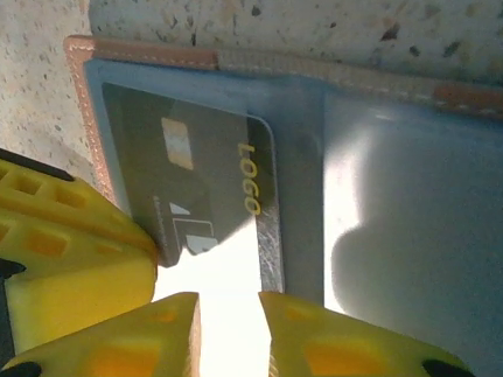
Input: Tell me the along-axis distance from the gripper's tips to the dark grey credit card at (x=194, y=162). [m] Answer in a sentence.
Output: The remaining forward travel before the fingers are even with the dark grey credit card at (x=194, y=162) is 0.023 m.
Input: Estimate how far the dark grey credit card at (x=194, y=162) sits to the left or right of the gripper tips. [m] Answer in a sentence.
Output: The TCP must translate sideways to align with the dark grey credit card at (x=194, y=162), by 0.008 m left.
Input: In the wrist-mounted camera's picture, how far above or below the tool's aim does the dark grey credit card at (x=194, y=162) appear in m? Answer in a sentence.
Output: In tool coordinates, the vertical delta from the gripper's pointing axis to the dark grey credit card at (x=194, y=162) is 0.023 m up.
